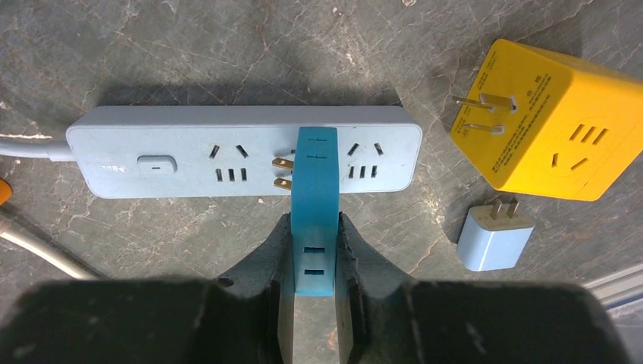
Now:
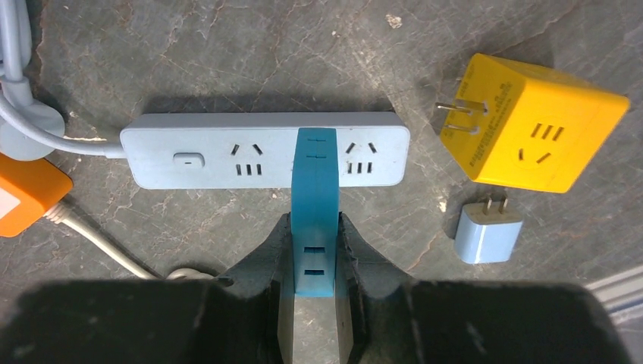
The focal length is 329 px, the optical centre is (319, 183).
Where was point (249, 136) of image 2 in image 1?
[231, 136]
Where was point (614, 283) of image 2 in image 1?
[611, 281]
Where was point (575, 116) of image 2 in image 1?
[623, 116]
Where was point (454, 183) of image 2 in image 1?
[461, 185]
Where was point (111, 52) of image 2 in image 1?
[50, 26]
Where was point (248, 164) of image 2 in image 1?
[230, 169]
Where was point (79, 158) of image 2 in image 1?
[18, 159]
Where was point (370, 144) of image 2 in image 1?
[376, 145]
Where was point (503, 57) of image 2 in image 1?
[528, 44]
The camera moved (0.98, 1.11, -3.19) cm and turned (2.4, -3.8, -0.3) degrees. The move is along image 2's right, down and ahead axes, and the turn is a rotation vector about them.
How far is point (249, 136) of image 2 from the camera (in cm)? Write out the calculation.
In image 1: (231, 136)
Lens distortion: small
Corrected for the turn = (231, 136) rotated by (-2.4, 3.8, 0.3) degrees = (255, 150)
Parallax in y = 150 − 136 = 14 px
Pixels from centre = 150 − 183 = -33 px
Depth = (focal length × move down − pixels from centre × move ahead) / parallax = (329 × 1.11 − (-33) × (-3.19)) / 14 = (365.19 − 105.27) / 14 = 259.92 / 14 = 18.6 cm
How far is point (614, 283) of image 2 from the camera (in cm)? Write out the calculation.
In image 1: (611, 281)
Lens distortion: small
Corrected for the turn = (611, 281) rotated by (-2.4, 3.8, 0.3) degrees = (657, 305)
Parallax in x = 657 − 614 = 43 px
Pixels from centre = 657 − 319 = 338 px
Depth = (focal length × move right − pixels from centre × move ahead) / parallax = (329 × 0.98 − 338 × (-3.19)) / 43 = (322.42 − (-1078.22)) / 43 = 1400.64 / 43 = 32.6 cm
